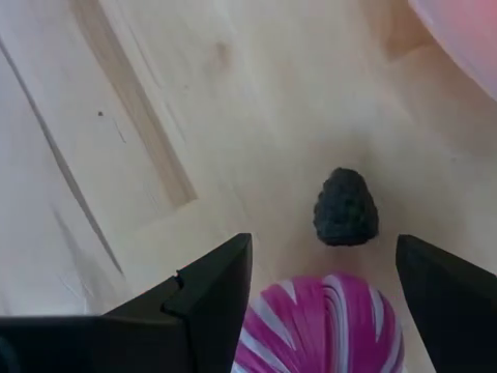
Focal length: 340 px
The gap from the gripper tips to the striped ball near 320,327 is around 2.4 centimetres.
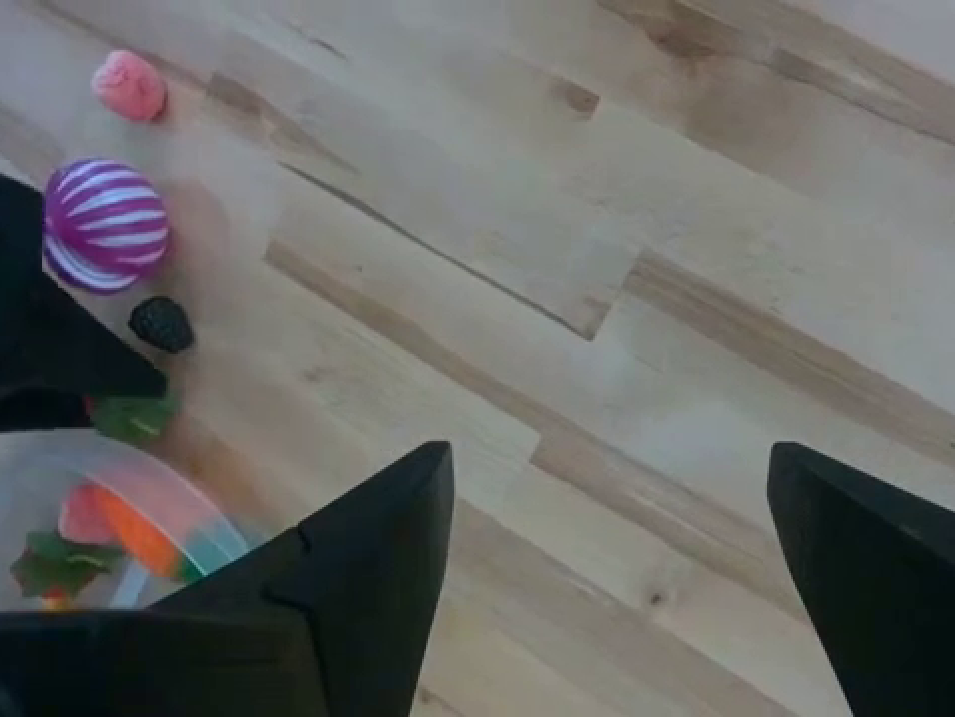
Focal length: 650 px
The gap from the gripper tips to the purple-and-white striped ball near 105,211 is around 27.5 centimetres.
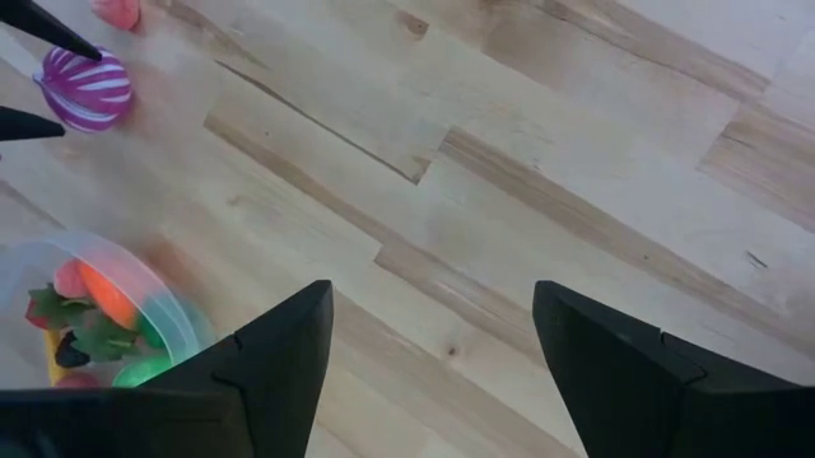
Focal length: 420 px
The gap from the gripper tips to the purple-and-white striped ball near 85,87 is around 28.9 centimetres.
